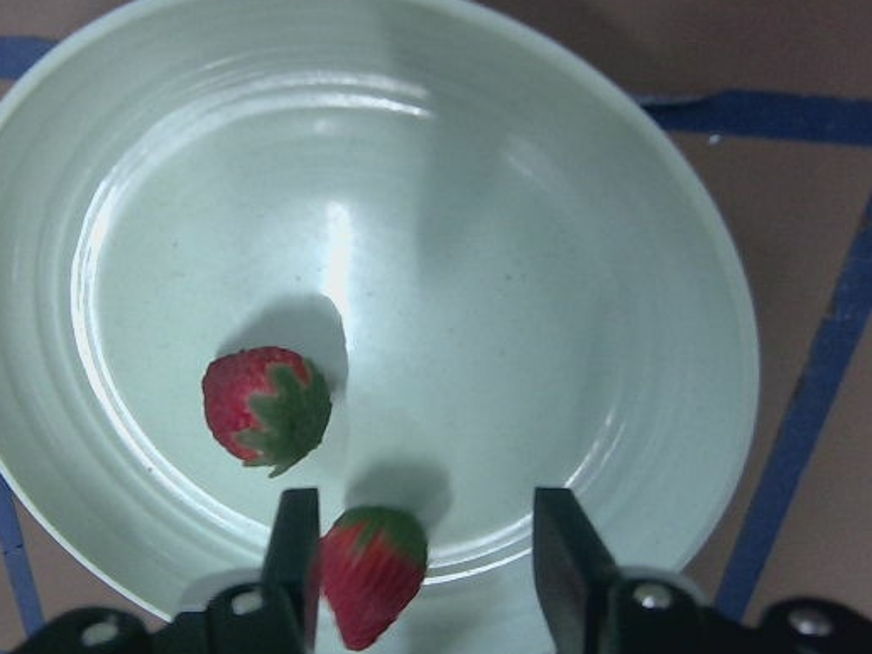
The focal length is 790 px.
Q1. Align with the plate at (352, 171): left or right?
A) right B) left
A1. B)

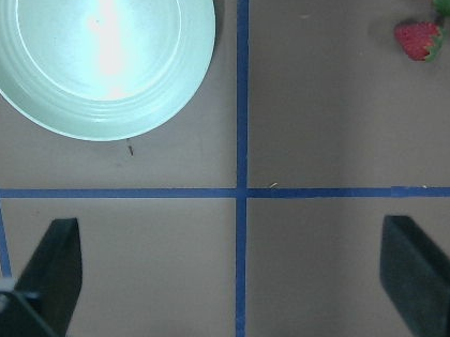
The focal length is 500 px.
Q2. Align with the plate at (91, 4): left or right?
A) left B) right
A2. A)

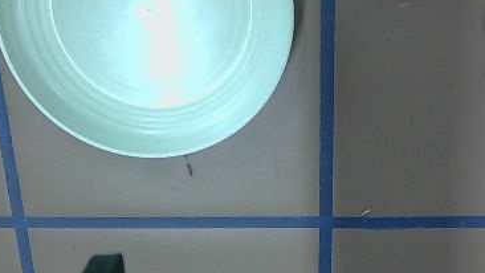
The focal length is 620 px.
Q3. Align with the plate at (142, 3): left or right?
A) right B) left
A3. B)

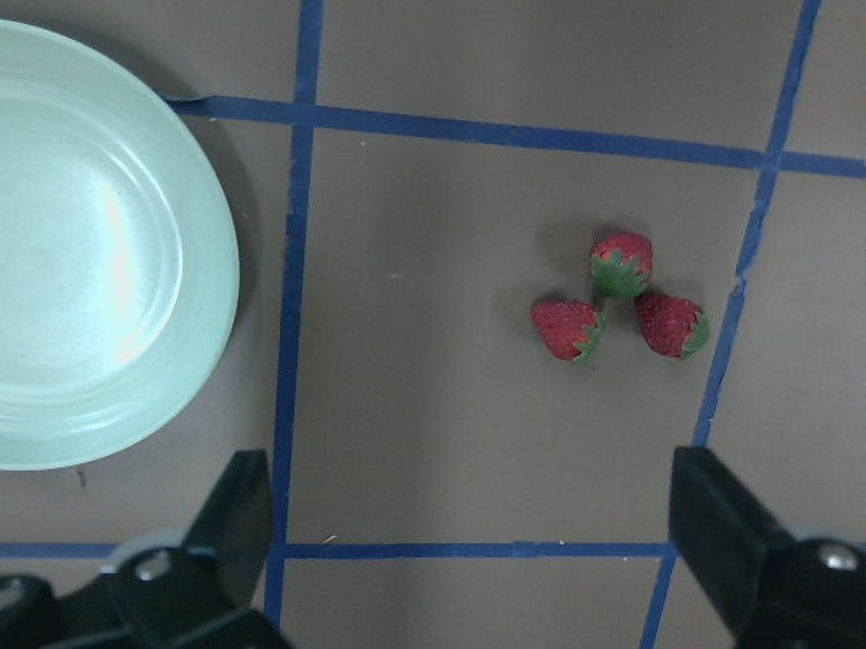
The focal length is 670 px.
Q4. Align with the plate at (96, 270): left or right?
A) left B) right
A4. A)

